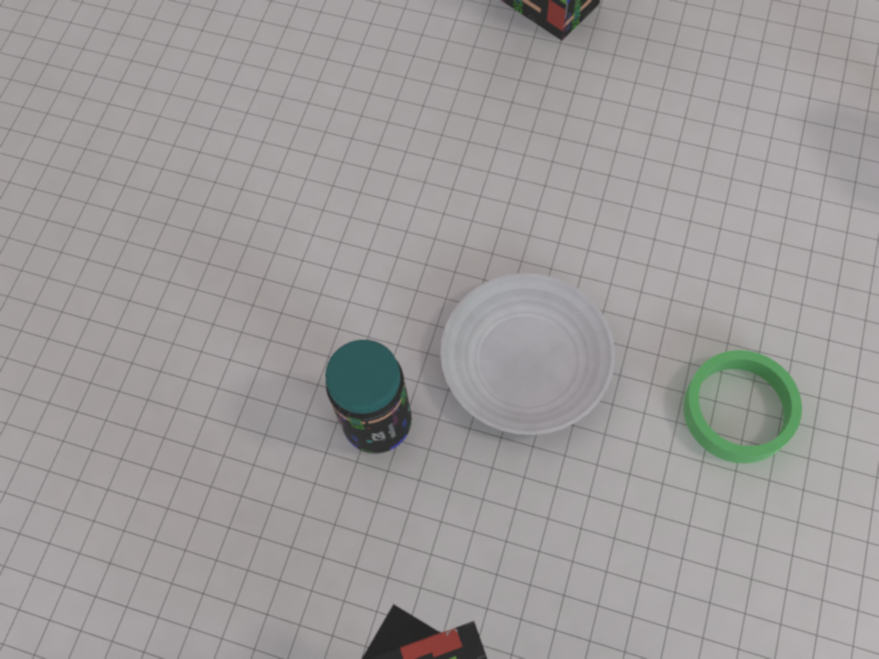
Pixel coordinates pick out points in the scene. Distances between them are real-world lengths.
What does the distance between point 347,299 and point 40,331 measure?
28.0 cm

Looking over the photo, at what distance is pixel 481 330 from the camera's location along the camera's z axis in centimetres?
85.4

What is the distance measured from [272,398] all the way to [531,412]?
8.88 inches

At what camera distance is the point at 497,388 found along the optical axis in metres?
0.836

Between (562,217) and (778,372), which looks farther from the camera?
(562,217)

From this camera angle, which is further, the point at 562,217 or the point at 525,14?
the point at 525,14

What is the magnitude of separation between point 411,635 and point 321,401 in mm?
265

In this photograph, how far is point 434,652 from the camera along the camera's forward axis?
44.3 cm

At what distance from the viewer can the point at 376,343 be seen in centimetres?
73.0

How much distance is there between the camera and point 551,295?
2.806ft

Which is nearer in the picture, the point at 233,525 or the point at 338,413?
the point at 338,413

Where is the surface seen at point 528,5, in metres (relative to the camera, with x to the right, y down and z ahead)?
(0.090, -0.328, 0.977)

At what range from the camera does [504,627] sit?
763 millimetres

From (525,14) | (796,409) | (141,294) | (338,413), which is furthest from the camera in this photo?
(525,14)

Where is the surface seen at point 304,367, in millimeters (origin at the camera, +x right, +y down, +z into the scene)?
(-119, 34, 855)

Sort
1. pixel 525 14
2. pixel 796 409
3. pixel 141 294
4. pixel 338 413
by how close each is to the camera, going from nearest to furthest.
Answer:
1. pixel 338 413
2. pixel 796 409
3. pixel 141 294
4. pixel 525 14

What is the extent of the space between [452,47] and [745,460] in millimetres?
499

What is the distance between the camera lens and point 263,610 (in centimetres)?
77.5

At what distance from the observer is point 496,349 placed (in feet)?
2.790

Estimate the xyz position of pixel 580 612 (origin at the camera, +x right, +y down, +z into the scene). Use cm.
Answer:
(11.1, 22.4, 76.5)

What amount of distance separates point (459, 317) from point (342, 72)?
1.000 ft

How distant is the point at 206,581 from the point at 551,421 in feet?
1.021

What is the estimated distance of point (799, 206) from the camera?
35.40 inches
